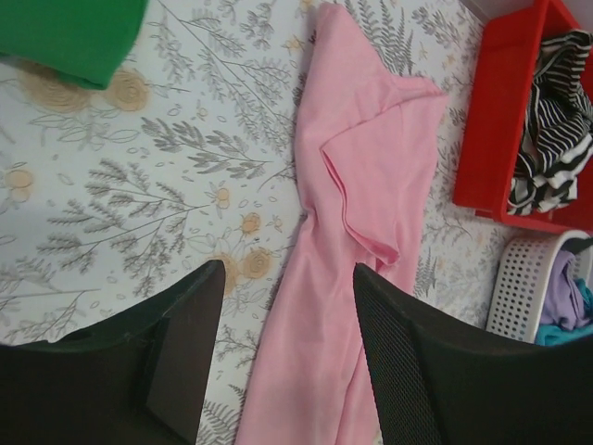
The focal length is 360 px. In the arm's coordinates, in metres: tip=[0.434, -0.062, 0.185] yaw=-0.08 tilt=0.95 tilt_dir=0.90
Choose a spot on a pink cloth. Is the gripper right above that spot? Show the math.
Pink cloth: pixel (365, 143)
Where the gripper would land: (158, 226)
Gap right in the image ≈ 0.213 m
Gap up in the image ≈ 0.073 m
Image right, in the arm's axes = (cos(yaw), sin(yaw)) = (cos(-0.08), sin(-0.08)) = (0.997, -0.080)
Image up, in the arm's axes = (-sin(yaw), cos(yaw)) = (0.080, 0.997)
Move = gap right × image right + gap up × image up = 0.213 × (0.997, -0.080) + 0.073 × (0.080, 0.997) = (0.218, 0.056) m
Target = tip + move = (0.434, -0.062) + (0.218, 0.056) = (0.652, -0.006) m
Length of the move = √(0.218² + 0.056²) = 0.225 m
Lined up (within 0.02 m)? 0.225 ≥ 0.02, so no
